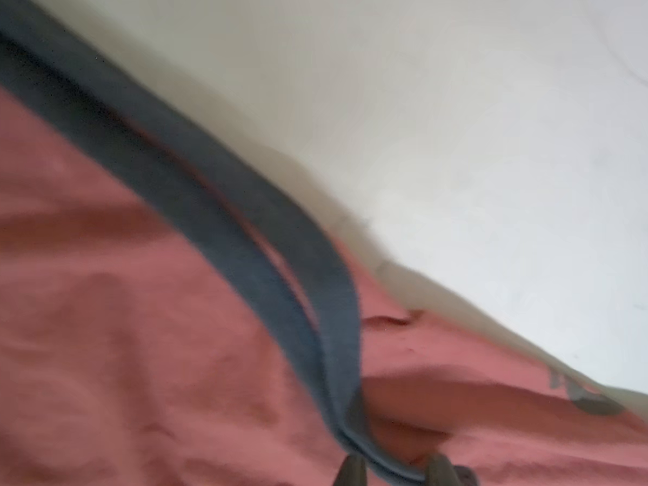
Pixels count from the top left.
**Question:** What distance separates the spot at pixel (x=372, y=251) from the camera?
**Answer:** 0.148 m.

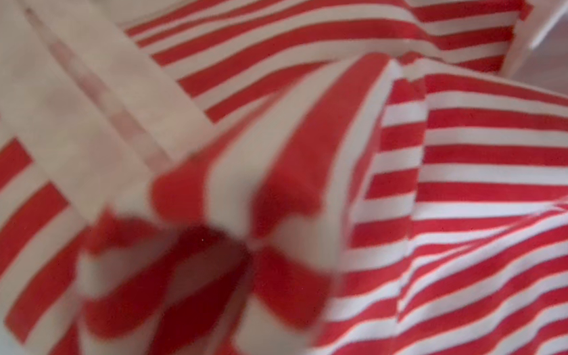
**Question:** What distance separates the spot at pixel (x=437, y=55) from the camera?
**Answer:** 0.154 m.

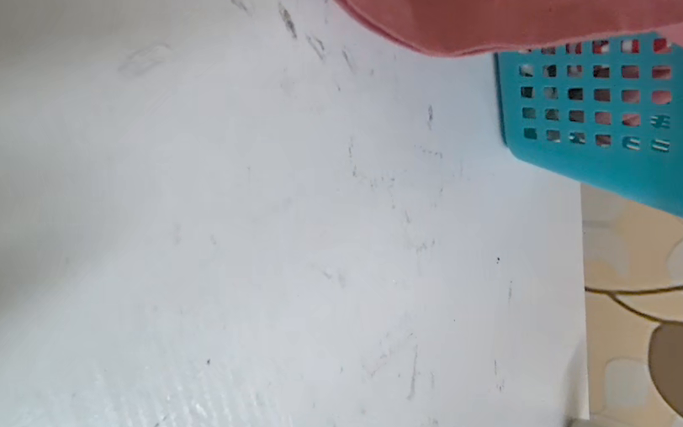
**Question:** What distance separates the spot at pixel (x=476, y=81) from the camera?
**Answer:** 0.277 m.

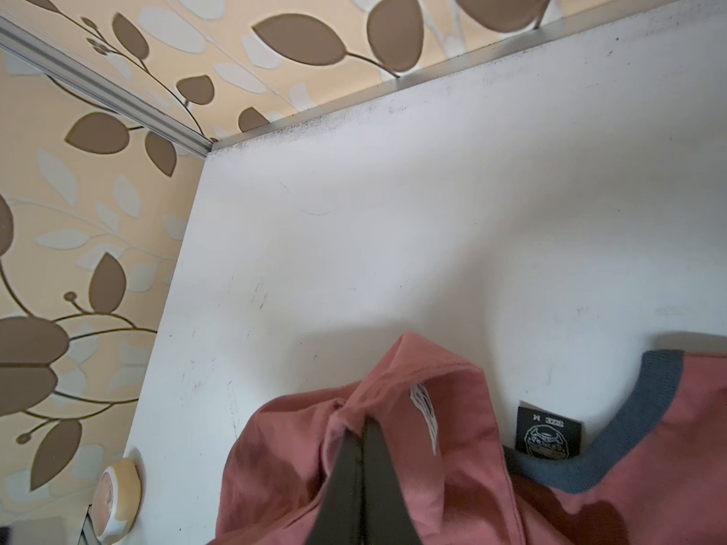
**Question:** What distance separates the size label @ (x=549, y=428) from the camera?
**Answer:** 0.215 m.

